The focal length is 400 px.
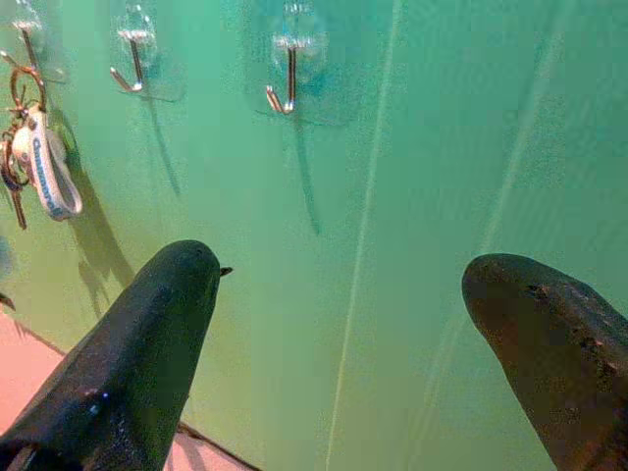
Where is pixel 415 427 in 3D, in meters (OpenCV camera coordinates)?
(0.055, 0.105, 0.212)

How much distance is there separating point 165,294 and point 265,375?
202mm

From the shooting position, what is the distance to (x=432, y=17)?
13.1 centimetres

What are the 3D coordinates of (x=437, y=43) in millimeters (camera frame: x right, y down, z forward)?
(42, -63, 133)

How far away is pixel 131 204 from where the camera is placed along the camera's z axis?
25.1 cm

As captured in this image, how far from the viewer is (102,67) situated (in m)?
0.213

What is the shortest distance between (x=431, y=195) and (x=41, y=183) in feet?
0.715

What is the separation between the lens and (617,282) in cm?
13.8

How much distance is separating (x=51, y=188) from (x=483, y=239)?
23.3 centimetres

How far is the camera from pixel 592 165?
12.7cm

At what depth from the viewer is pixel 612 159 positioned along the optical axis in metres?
0.124

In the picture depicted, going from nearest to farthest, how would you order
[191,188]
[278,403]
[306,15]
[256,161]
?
[306,15] < [256,161] < [191,188] < [278,403]

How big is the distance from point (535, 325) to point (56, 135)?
0.955ft

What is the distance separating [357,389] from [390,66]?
0.167 metres

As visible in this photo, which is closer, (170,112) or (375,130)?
(375,130)

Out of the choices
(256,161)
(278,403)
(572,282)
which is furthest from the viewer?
(278,403)

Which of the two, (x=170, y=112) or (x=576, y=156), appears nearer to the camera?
(x=576, y=156)

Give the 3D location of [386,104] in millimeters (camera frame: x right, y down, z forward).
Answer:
(27, -48, 150)

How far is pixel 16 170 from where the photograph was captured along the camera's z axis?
25.7cm

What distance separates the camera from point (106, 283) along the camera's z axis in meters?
0.309

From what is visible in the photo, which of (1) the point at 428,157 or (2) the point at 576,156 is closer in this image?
(2) the point at 576,156

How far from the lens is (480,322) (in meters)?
0.095

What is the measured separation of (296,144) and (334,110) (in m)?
0.024
